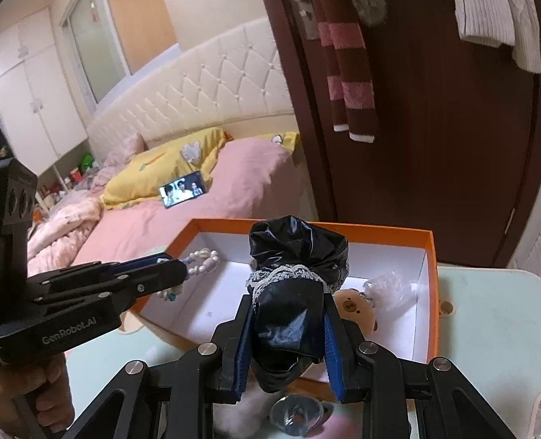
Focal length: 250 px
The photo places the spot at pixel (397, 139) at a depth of 0.62 meters.
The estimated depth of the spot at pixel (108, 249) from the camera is 0.66 meters.
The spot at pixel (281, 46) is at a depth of 0.60 meters.
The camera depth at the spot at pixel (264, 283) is 0.11 meters.
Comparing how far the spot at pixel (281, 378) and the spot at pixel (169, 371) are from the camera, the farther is the spot at pixel (281, 378).
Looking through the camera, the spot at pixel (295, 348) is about 0.09 meters away.
